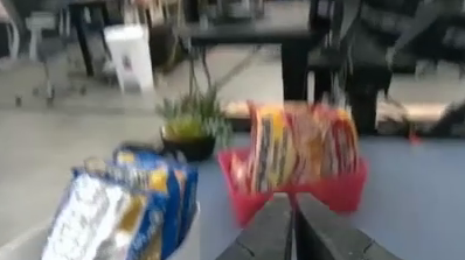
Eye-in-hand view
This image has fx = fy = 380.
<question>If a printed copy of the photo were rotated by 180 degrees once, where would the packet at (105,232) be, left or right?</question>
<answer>Right.</answer>
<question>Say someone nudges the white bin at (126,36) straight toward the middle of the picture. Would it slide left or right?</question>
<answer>Right.</answer>
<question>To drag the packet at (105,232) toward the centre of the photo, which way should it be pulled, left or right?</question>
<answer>Right.</answer>
